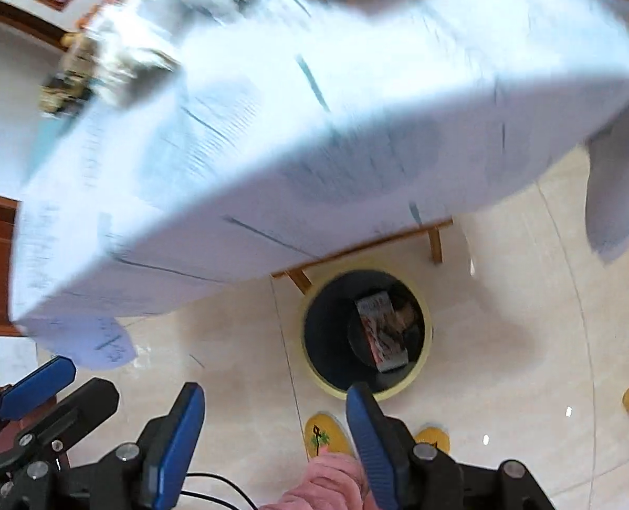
Is the surface at [335, 135] further back in the scene than the surface at [544, 255]? Yes or no?

No

Is the surface at [99, 72] further back in the scene than the surface at [271, 84]? Yes or no?

Yes

Is the surface at [45, 175] further back in the scene than the surface at [173, 272]? Yes or no?

Yes

The surface at [173, 272] is how far from the surface at [271, 84]?

0.161m

